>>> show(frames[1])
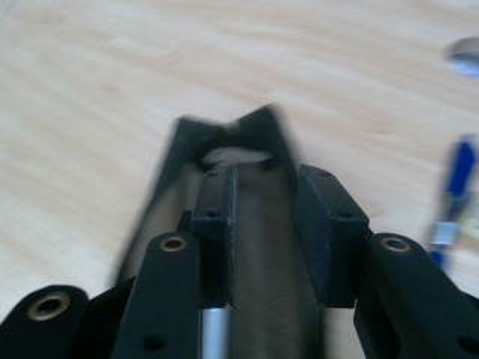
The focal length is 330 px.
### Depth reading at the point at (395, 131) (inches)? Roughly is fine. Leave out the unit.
10

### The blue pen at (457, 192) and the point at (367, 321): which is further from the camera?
blue pen at (457, 192)

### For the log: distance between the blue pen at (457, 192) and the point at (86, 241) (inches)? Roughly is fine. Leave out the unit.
10

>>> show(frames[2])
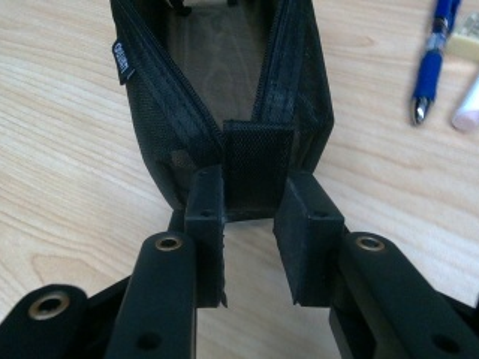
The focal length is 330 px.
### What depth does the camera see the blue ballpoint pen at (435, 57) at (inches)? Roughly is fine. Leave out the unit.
8

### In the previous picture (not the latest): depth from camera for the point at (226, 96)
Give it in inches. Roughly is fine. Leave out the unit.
11

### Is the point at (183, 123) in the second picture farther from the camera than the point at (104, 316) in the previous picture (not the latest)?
yes

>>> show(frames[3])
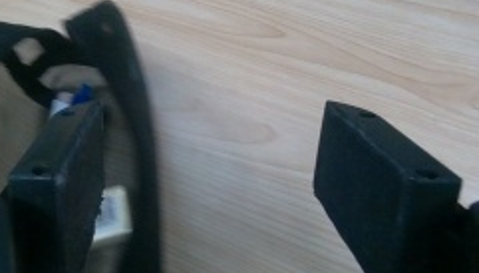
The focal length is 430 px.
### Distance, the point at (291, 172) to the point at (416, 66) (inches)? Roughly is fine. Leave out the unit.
4

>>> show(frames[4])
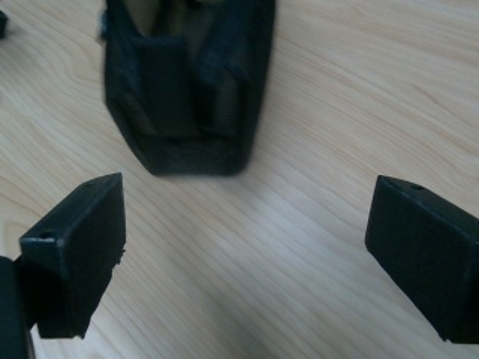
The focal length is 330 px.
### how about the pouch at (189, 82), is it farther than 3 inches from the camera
yes

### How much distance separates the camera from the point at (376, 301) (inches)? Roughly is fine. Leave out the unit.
5

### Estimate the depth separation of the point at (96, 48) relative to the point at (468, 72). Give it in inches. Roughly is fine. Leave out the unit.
2

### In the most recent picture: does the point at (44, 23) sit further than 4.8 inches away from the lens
yes

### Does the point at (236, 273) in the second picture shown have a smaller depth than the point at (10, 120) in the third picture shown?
yes

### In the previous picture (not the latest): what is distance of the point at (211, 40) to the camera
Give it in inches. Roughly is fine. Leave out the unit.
10

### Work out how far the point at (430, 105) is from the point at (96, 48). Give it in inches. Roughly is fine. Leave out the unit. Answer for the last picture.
10

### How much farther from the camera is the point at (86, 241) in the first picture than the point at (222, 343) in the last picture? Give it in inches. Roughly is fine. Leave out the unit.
4

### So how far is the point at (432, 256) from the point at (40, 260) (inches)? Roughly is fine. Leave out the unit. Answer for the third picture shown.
3

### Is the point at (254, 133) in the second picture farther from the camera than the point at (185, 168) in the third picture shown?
no

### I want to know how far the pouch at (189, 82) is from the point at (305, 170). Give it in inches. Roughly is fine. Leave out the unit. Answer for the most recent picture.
3

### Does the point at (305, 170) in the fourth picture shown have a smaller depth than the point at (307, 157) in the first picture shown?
yes

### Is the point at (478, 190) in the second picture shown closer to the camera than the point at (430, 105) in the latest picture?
yes

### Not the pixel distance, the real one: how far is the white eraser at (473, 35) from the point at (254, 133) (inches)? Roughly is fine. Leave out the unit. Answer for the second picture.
8

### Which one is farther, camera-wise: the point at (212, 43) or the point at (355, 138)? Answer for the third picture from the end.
point at (212, 43)

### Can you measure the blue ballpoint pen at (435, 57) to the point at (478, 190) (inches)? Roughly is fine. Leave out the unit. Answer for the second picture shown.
3

